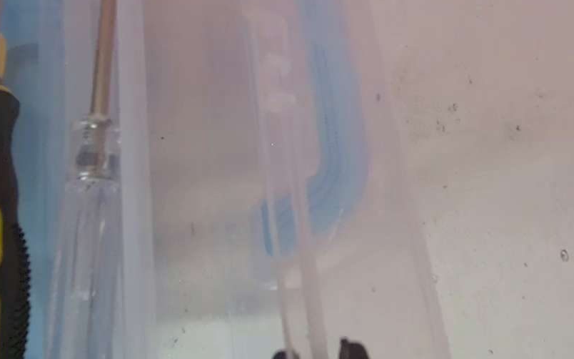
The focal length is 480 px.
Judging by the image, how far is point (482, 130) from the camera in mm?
294

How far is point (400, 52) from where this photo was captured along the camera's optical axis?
0.998ft

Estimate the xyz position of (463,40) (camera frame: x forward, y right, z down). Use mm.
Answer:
(303, 118, -87)

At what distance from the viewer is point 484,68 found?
300 millimetres

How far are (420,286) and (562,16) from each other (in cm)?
19.4

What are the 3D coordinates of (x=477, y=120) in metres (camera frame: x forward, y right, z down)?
(0.295, 0.120, -0.036)

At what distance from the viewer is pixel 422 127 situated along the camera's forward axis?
29.6 cm

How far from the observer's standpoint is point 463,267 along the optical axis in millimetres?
283

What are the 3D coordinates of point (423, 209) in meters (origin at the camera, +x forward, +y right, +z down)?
(0.288, 0.082, 0.015)

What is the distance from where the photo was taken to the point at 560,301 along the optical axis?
0.277 metres

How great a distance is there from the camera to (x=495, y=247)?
11.15 inches

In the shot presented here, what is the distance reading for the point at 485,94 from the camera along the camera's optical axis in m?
0.297

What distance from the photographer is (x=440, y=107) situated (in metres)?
0.297

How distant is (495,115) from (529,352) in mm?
128
